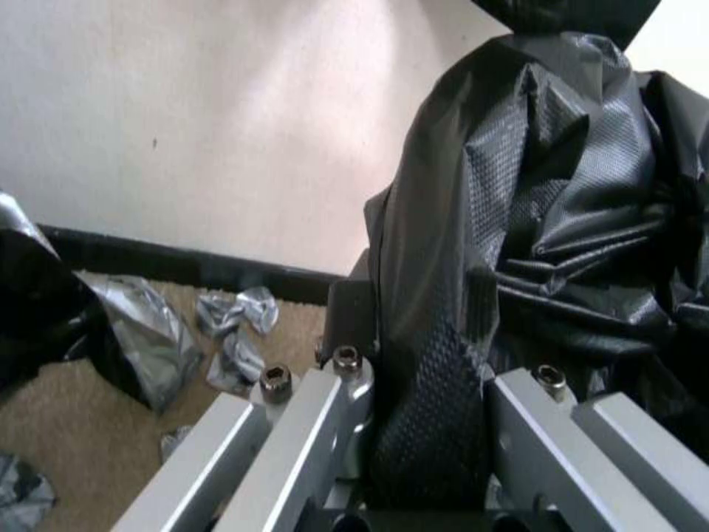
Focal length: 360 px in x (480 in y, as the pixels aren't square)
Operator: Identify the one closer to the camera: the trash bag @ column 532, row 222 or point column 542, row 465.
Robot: point column 542, row 465
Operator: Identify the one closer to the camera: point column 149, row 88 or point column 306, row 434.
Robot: point column 306, row 434
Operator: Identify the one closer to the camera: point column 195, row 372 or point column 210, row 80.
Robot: point column 210, row 80
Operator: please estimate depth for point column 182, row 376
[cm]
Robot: 38.2
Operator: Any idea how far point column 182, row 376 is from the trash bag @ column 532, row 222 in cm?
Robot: 36.7
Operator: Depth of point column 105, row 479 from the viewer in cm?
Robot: 35.7
